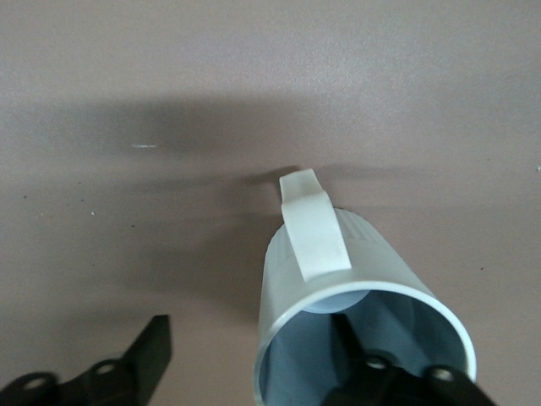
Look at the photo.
Prompt: Can you tell me whether the cup @ (355, 288) or the surface at (319, 128) is closer to the camera?
Response: The cup @ (355, 288) is closest.

Prompt: So how much further back is the surface at (24, 255) than the surface at (70, 96), then? Round it.
Response: My estimate is 3 centimetres.

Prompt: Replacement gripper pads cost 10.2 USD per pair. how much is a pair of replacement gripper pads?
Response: 10.2 USD

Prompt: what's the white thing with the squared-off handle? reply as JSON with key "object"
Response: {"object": "mug"}

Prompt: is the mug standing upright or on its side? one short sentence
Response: It's lying on its side.

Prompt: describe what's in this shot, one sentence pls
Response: A white mug lies on a plain beige-grey surface, with one black gripper finger reaching into its opening and the other off to the left.

Prompt: What's the camera depth reading for the surface at (354, 272)? Round it.
Response: The camera is 13 centimetres from the surface at (354, 272).

